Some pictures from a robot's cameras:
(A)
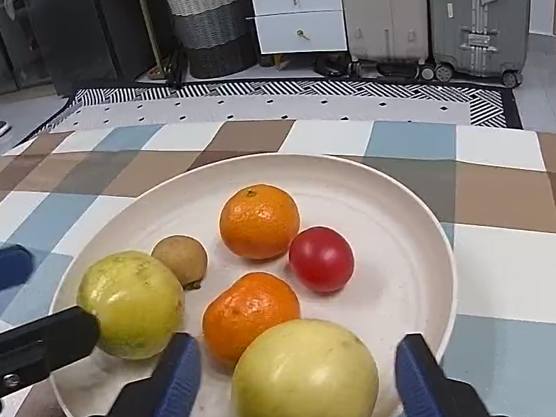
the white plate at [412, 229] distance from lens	21.4 centimeters
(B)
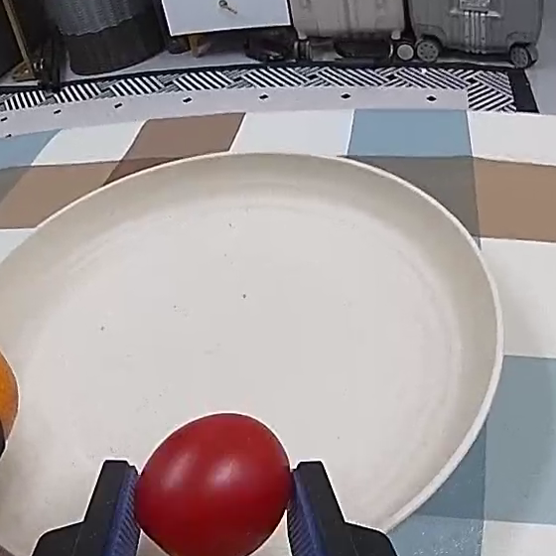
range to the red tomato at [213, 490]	10.8 centimeters
